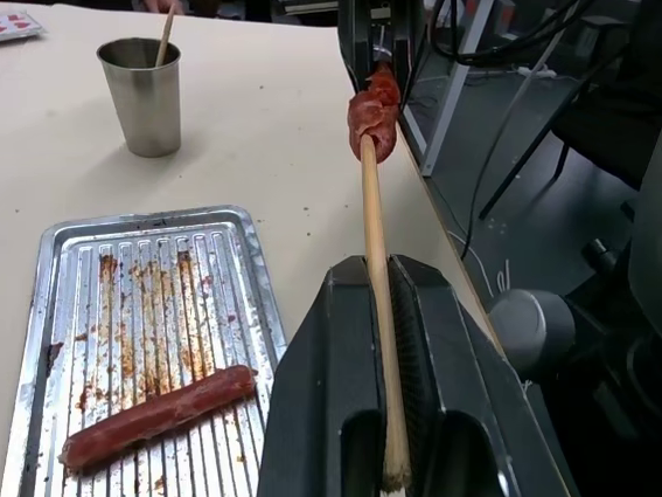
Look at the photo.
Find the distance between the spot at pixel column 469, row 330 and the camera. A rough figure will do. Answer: 3 inches.
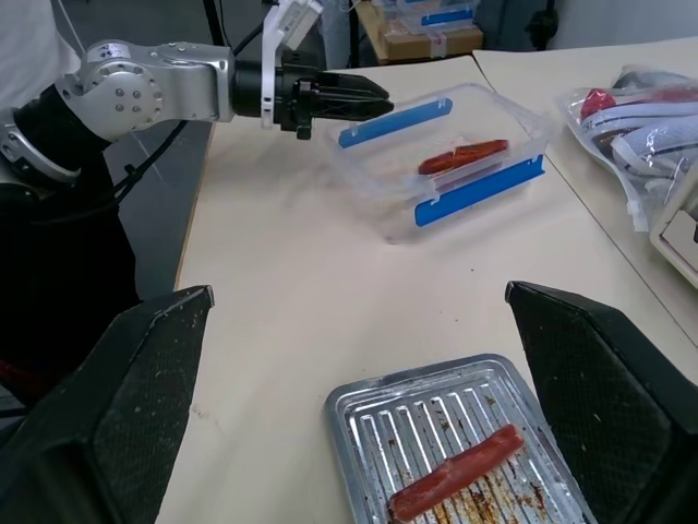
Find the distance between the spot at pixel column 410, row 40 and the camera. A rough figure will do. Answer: 49 inches.
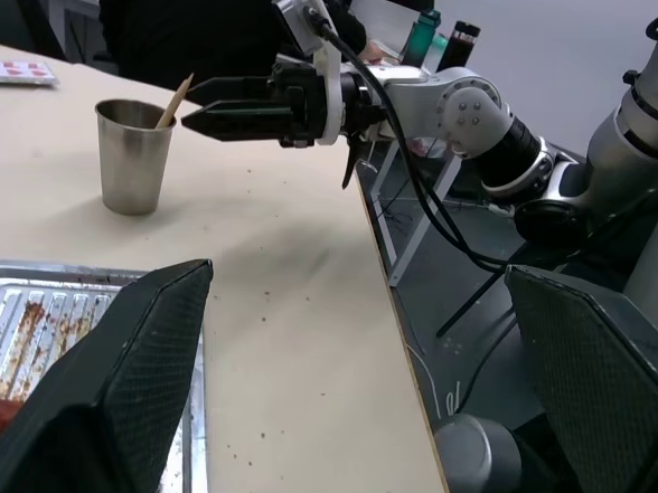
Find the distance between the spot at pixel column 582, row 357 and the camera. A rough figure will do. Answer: 3 inches.
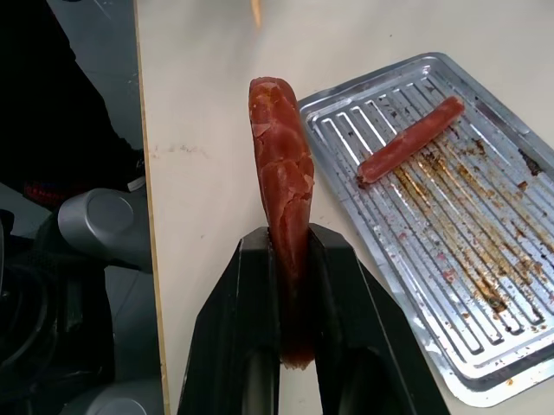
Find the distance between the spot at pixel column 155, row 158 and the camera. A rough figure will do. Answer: 11 inches.
